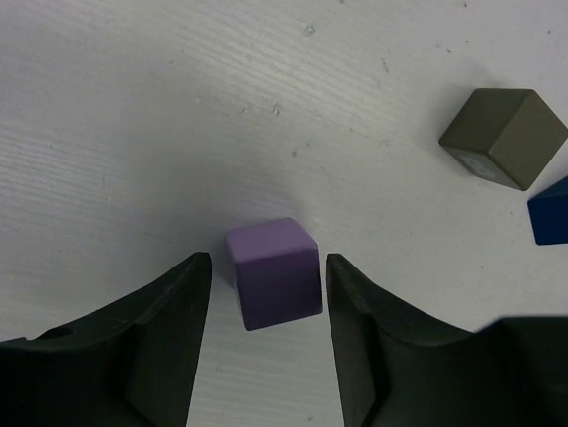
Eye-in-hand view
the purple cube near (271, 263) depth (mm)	129
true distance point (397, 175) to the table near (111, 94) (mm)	116
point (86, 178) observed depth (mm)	135
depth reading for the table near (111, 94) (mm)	130
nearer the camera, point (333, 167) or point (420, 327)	point (420, 327)
